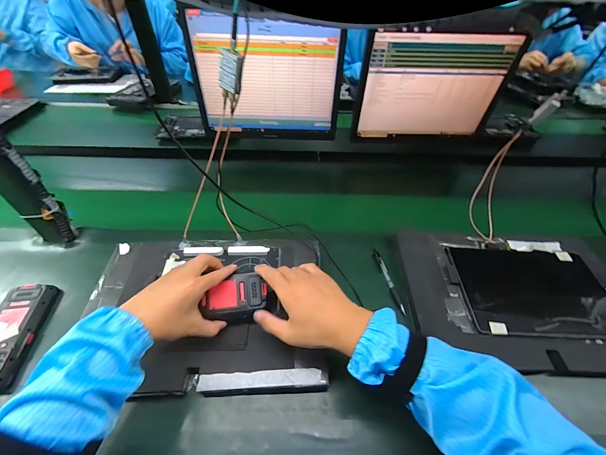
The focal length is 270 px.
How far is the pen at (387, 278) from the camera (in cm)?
52.3
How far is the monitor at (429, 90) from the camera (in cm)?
67.7
